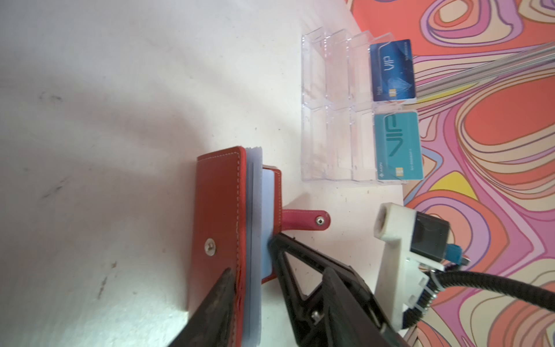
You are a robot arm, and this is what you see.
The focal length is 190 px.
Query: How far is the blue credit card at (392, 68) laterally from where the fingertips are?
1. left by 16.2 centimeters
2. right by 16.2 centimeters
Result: 2
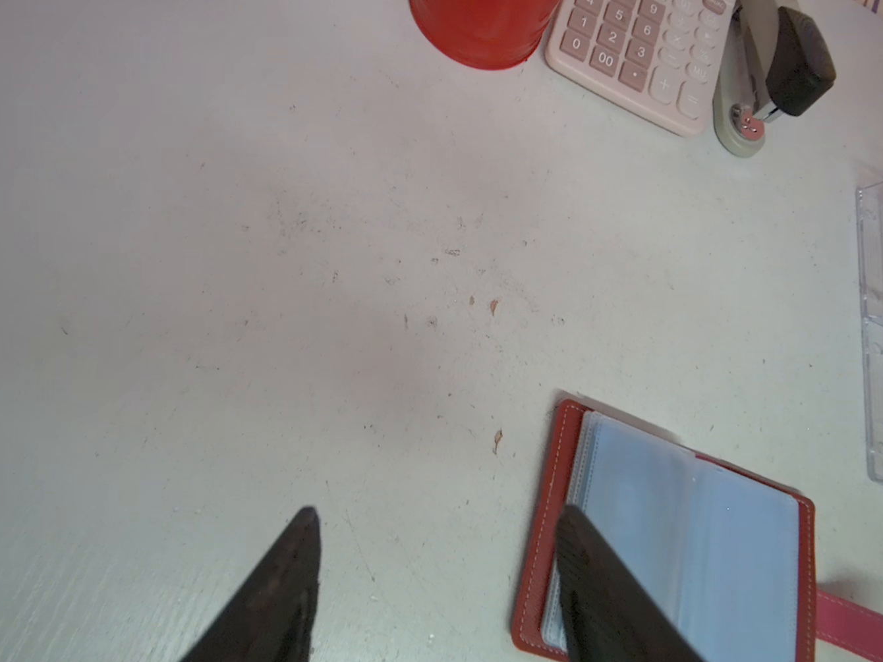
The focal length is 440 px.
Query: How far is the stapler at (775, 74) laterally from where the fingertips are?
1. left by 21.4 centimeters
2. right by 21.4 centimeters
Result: 2
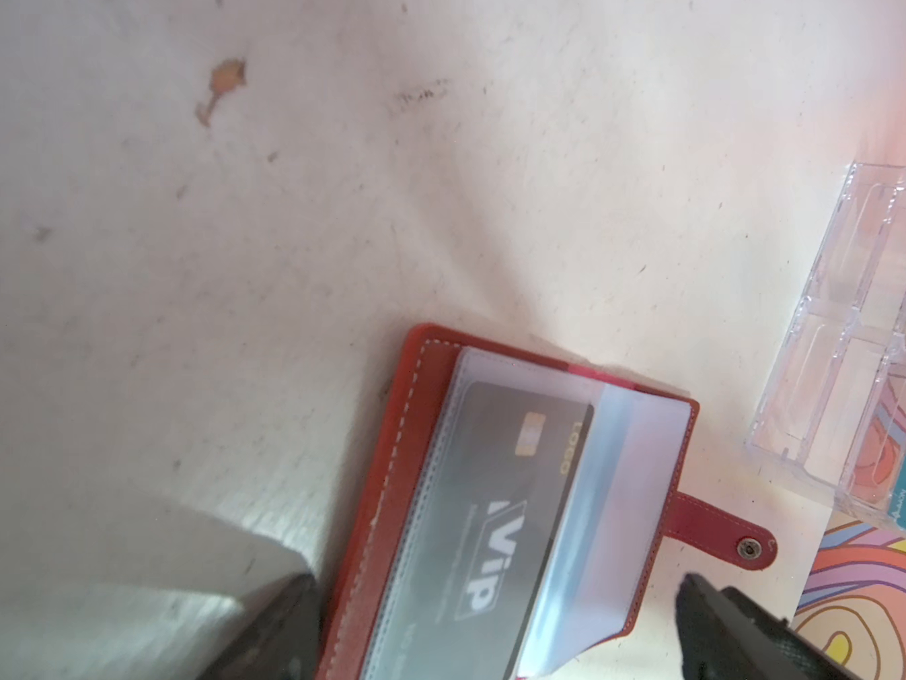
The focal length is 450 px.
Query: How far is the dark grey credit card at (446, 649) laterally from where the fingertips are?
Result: Left by 1.3 centimeters
